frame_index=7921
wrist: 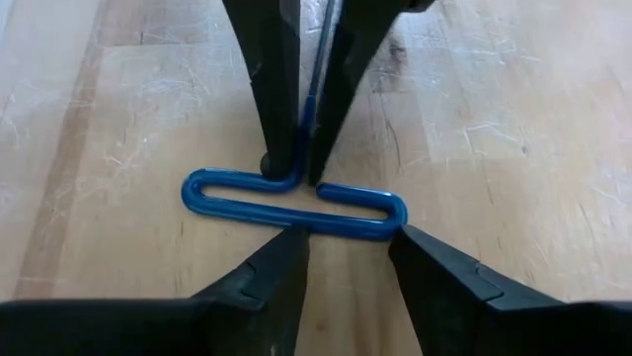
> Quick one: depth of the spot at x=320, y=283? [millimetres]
97
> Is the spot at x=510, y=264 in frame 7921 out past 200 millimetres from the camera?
No.
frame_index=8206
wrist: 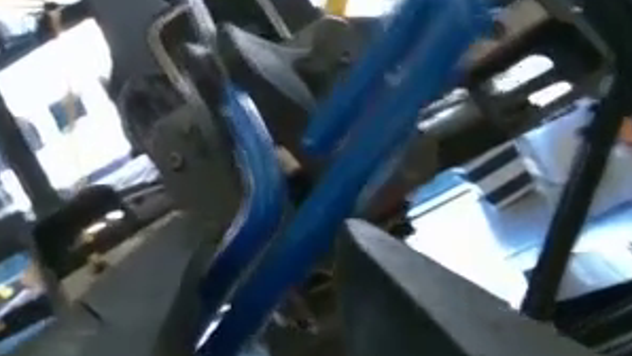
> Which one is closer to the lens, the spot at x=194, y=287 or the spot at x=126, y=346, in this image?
spot at x=126, y=346
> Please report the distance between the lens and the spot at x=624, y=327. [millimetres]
682
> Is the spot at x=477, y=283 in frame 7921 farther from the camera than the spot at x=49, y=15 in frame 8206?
No.
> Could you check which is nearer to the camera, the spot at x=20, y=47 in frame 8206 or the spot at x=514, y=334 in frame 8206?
spot at x=514, y=334 in frame 8206
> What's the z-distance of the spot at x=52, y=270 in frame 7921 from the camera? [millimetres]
94
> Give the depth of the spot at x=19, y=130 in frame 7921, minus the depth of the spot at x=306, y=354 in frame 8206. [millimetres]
-514
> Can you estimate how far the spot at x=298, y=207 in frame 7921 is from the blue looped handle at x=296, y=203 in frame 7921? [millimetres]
2
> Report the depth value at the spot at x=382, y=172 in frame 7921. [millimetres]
112
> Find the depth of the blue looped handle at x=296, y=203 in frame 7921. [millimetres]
105
